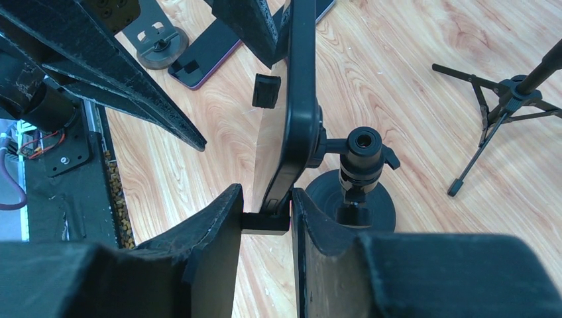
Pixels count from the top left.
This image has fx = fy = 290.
the surface at [124, 234]-the surface at [53, 250] closer to camera: the surface at [53, 250]
additional distance the surface at [179, 101] beyond the surface at [142, 209]: 60 mm
the surface at [425, 168] camera distance: 355 mm
straight-line distance the surface at [425, 168] to the surface at [142, 209]: 377 mm
depth at the surface at [538, 151]: 344 mm
